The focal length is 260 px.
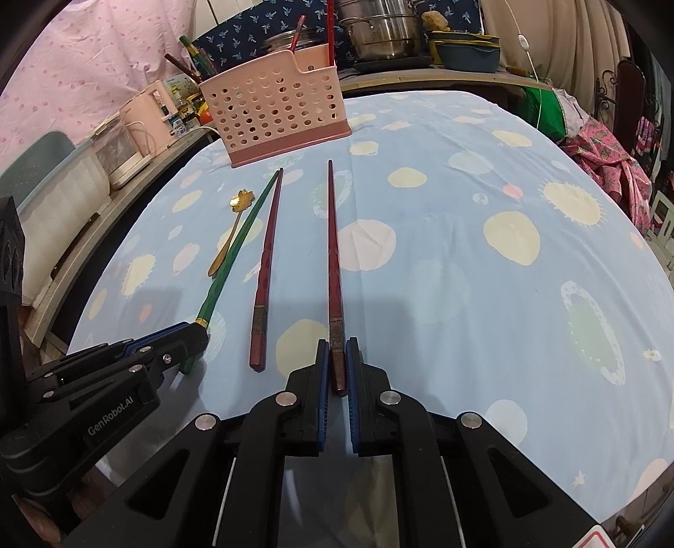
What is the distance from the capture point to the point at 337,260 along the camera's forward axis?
167 millimetres

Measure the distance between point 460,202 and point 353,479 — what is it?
7.55 inches

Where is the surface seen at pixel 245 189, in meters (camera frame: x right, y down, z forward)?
(-0.110, -0.111, 0.280)

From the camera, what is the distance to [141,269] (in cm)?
24.1

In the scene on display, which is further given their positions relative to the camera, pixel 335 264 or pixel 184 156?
pixel 184 156

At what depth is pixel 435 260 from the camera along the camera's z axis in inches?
5.95

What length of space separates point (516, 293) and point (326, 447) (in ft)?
0.418

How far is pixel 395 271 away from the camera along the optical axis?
15.3cm

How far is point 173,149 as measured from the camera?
525mm

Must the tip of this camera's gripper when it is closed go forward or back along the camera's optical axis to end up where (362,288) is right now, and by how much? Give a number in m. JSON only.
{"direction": "forward", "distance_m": 0.023}

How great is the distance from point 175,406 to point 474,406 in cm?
16.8

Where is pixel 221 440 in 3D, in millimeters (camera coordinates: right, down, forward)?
(-34, 45, 60)

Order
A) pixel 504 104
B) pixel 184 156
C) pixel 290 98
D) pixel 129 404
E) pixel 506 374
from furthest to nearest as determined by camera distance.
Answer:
1. pixel 504 104
2. pixel 184 156
3. pixel 290 98
4. pixel 506 374
5. pixel 129 404

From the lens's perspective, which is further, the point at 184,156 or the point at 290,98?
the point at 184,156

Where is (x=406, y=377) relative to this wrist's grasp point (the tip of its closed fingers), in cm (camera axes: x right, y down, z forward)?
(3.0, 0.7, -1.6)

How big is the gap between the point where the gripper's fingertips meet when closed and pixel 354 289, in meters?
0.041

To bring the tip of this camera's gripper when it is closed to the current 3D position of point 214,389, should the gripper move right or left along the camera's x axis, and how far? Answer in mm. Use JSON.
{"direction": "left", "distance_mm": 73}

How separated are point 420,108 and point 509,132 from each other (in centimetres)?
16.6

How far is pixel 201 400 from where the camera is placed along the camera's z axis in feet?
0.417

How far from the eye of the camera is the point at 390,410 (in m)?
0.070

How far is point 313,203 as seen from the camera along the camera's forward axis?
21.9 cm

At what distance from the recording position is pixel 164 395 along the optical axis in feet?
0.439

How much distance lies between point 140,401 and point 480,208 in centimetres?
23.5

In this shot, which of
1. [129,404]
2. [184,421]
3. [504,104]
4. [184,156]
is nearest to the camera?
[129,404]

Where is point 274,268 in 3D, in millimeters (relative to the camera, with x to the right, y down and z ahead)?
(-46, -10, 180)

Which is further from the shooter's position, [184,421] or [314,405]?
[184,421]

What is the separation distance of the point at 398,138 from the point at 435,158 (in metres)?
0.075
